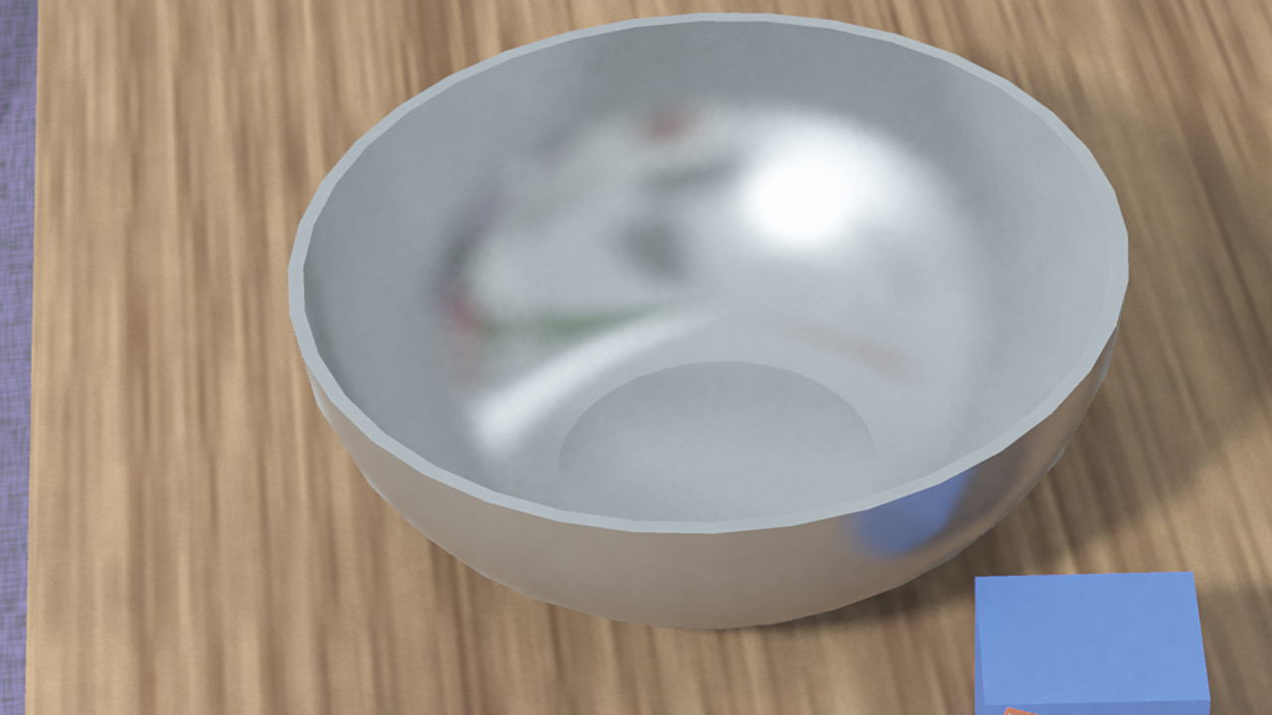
what depth is the block @ 1089,644 at
Give it in meters.
about 0.694 m

What distance is the point at 726,136 from the camera at? Give it in meters.
about 0.818 m

Please tell me the depth of the bowl @ 710,312 as seen from the camera. Give it in meters.
about 0.816 m

The point at 902,468 — depth? Give it in meters.
about 0.776 m

Let me check the distance from the block @ 1089,644 to the bowl @ 710,312. Give it in meters.
about 0.151 m

How far away does the point at 678,233 sit from the point where this was shot? Give it in meters.
about 0.819 m

Say how far the point at 757,252 is from the point at 902,468. Give it in meters.
about 0.067 m

camera to the point at 487,229 distance pls
Give it in meters.
about 0.807 m

